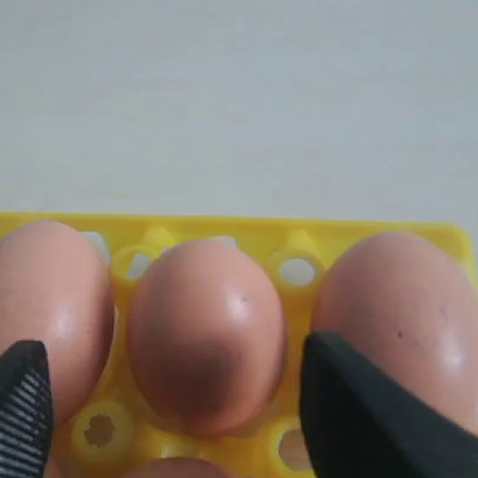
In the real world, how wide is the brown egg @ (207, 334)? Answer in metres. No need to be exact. 0.04
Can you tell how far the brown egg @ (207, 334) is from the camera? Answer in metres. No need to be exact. 0.13
